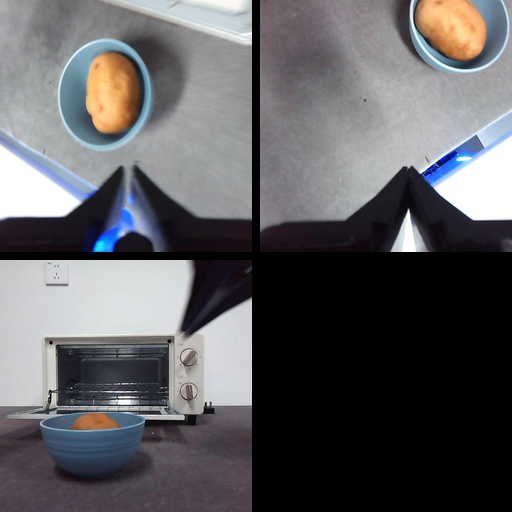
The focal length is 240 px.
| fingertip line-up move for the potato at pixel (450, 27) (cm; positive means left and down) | (-5, -8) |
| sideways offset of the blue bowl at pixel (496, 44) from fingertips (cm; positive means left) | -11 |
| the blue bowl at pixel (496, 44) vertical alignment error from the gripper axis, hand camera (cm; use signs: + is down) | -6 |
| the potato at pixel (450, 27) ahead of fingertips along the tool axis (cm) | 19 |
